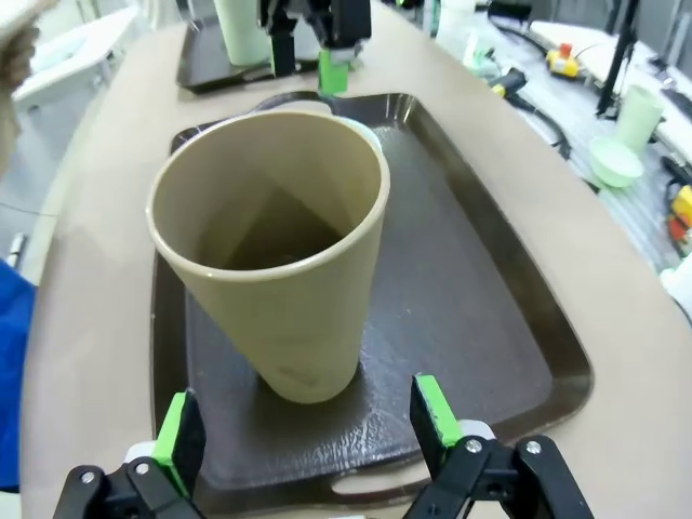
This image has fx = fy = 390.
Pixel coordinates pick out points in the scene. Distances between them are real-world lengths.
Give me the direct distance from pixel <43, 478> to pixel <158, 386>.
My estimate is 5.5 inches.
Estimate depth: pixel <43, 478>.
Approximately 8.2 inches.
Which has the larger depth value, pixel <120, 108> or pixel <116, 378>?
That would be pixel <120, 108>.
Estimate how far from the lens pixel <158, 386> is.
Pixel <158, 386> sits about 9.1 inches away.
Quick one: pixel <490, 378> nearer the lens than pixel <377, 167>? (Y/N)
N
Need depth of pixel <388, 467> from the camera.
It's 8.6 inches away.
